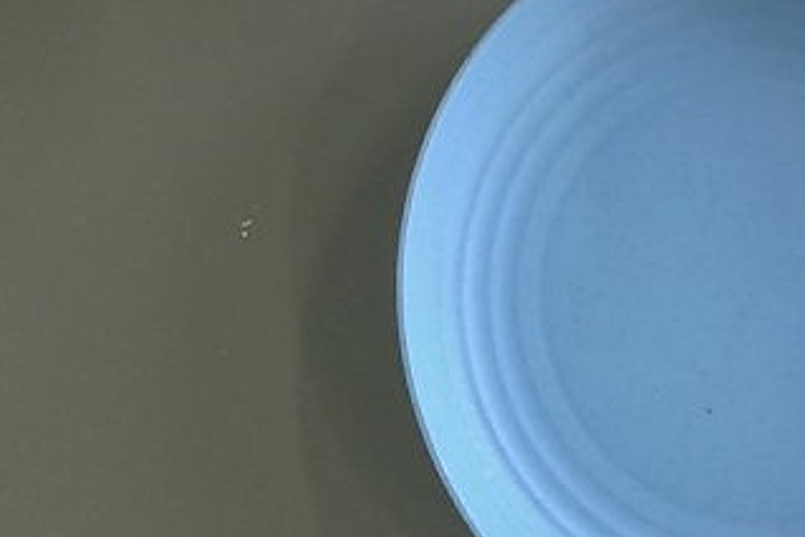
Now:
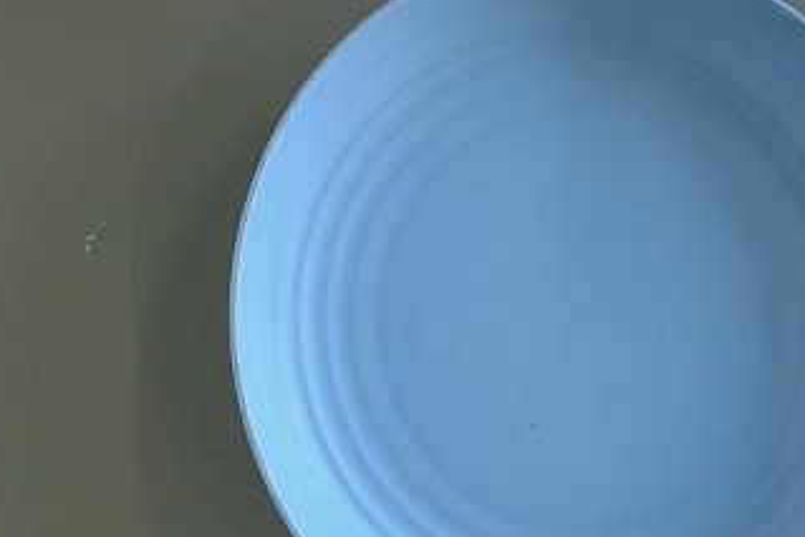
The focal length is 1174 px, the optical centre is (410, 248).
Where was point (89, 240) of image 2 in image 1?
[247, 227]
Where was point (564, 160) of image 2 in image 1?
[733, 131]
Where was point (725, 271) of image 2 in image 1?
out of view
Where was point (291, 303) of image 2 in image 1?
[455, 287]
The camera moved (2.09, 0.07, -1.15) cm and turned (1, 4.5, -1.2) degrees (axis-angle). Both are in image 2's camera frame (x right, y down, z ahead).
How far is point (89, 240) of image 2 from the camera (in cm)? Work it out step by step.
Match in image 1: (247, 227)
Lens distortion: small
Corrected for the turn = (247, 227) rotated by (-1, -4.5, 1.2) degrees = (152, 243)
Disparity in x = 152 − 89 = 63 px
Pixels from centre = 152 − 410 = -258 px
Depth = (focal length × move right − pixels from centre × move ahead) / disparity = (1174 × 2.09 − (-258) × (-1.15)) / 63 = (2453.66 − 296.7) / 63 = 2156.96 / 63 = 34.2 cm
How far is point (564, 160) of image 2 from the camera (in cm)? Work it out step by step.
Match in image 1: (733, 131)
Lens distortion: small
Corrected for the turn = (733, 131) rotated by (-1, -4.5, 1.2) degrees = (637, 159)
Disparity in x = 637 − 564 = 73 px
Pixels from centre = 637 − 410 = 227 px
Depth = (focal length × move right − pixels from centre × move ahead) / disparity = (1174 × 2.09 − 227 × (-1.15)) / 73 = (2453.66 − (-261.05)) / 73 = 2714.71 / 73 = 37.2 cm
